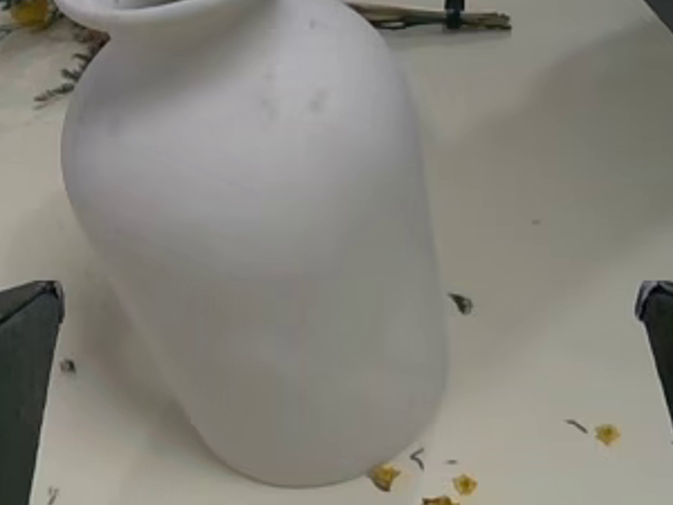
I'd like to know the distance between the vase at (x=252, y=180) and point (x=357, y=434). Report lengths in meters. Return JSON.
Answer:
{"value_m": 0.08}
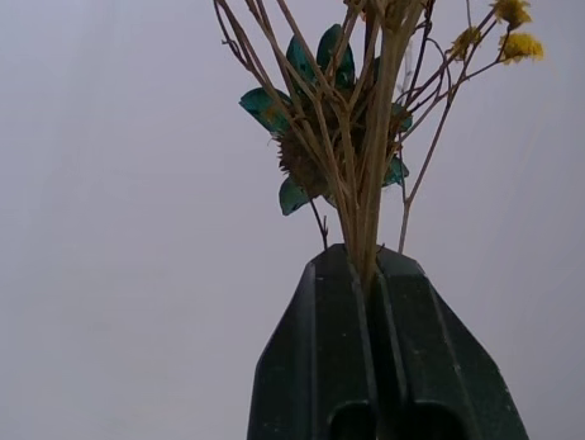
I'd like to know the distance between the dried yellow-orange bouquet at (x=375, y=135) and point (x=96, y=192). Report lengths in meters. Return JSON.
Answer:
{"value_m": 0.45}
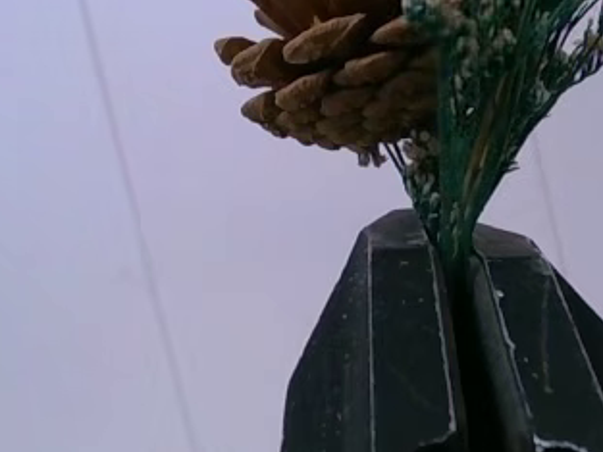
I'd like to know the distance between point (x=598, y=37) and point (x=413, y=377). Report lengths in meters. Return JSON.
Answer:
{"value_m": 0.05}
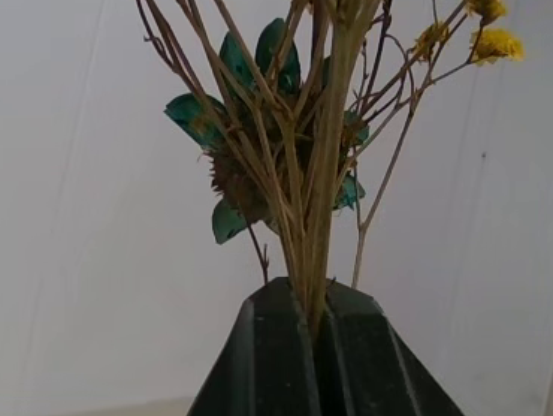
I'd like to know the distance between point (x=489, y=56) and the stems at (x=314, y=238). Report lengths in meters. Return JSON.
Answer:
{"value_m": 0.09}
